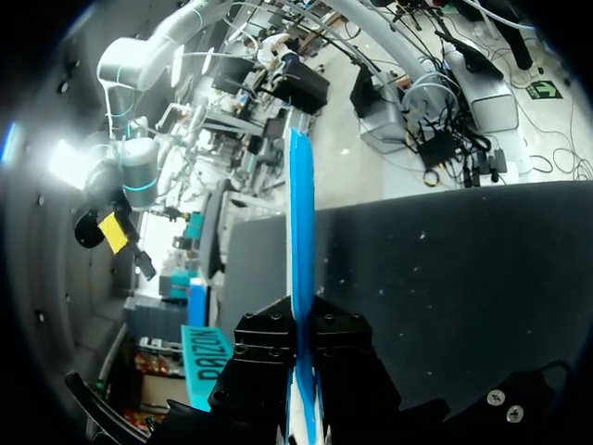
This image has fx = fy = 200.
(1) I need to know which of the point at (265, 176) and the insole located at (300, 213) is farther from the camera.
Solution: The point at (265, 176) is farther.
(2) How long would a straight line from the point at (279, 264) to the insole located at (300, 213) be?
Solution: Roughly 0.273 m.
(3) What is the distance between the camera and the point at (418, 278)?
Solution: Roughly 0.141 m from the viewpoint.
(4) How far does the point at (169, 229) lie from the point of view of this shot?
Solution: It's 4.214 m away.
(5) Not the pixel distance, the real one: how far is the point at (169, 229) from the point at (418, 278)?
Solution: Estimated: 5.389 m.
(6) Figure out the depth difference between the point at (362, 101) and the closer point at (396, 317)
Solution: Just about 0.572 m.
